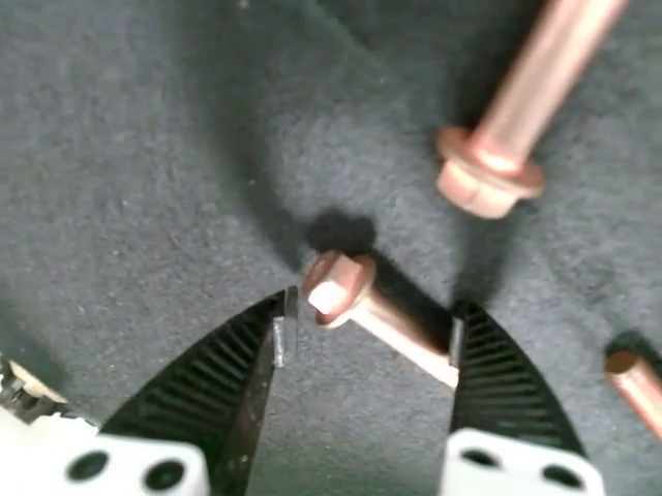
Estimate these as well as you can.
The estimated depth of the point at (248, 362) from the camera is 10.2 centimetres.
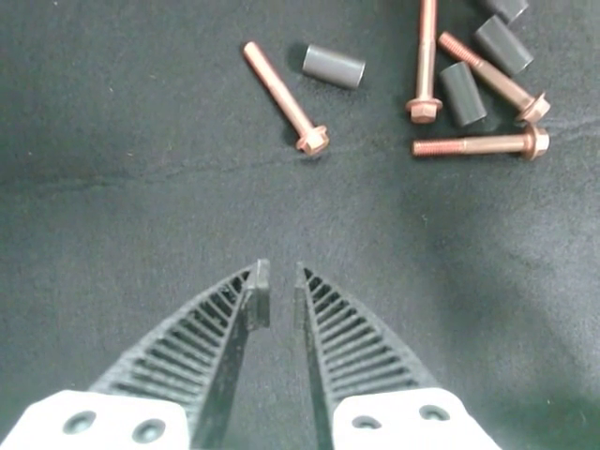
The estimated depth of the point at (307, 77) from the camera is 25.5 centimetres.
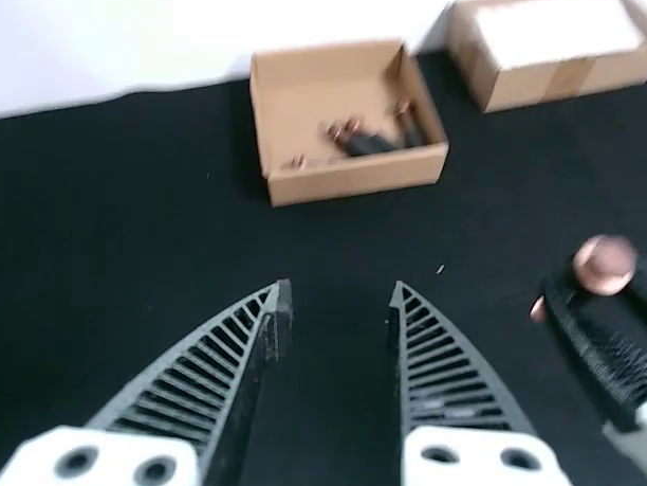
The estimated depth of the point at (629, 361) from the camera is 17.4 centimetres.
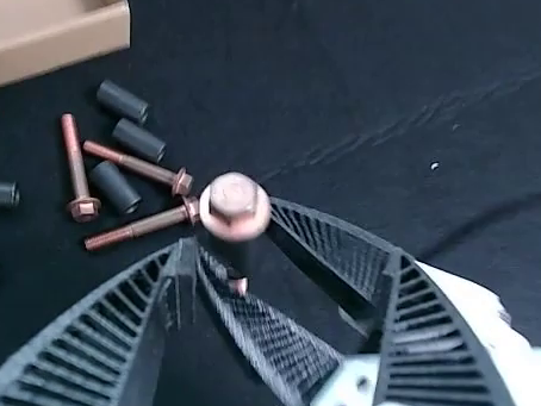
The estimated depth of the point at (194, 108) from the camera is 39.3 centimetres.
